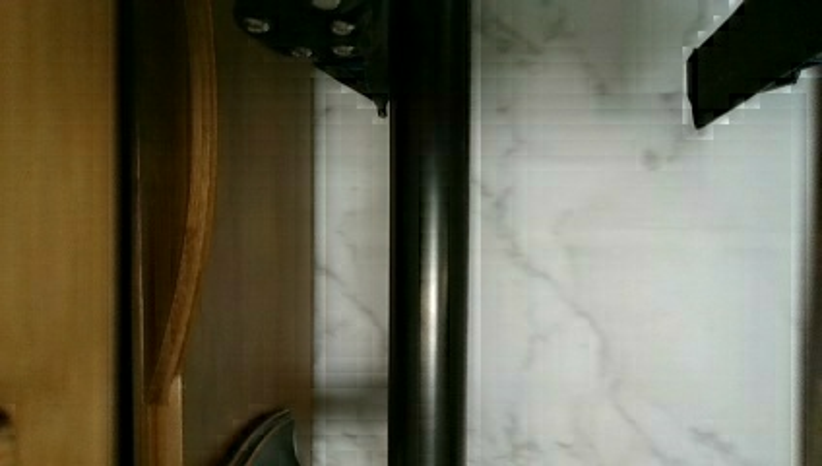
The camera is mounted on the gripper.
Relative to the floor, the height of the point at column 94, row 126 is 13cm.
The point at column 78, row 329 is 13cm above the floor.
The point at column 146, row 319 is 12cm above the floor.
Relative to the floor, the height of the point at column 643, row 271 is 0cm.
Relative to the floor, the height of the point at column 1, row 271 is 13cm.
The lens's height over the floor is 23cm.
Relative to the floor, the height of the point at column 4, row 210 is 13cm.
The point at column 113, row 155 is 13cm above the floor.
